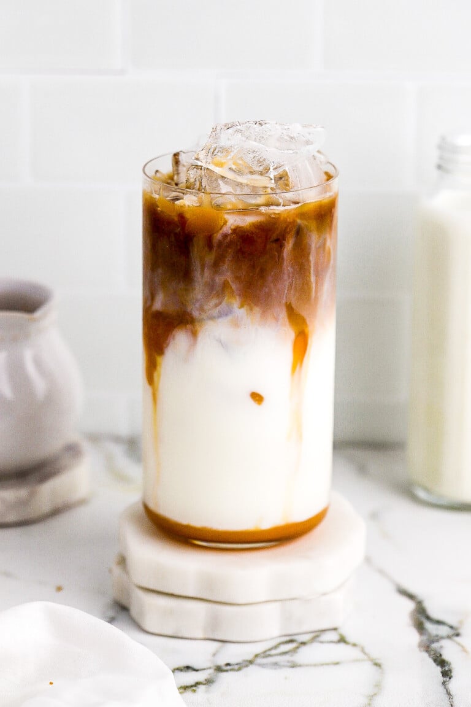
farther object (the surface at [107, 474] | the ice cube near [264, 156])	the surface at [107, 474]
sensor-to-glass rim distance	56.6 centimetres
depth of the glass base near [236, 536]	59.7 centimetres
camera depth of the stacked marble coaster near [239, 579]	58.7 centimetres
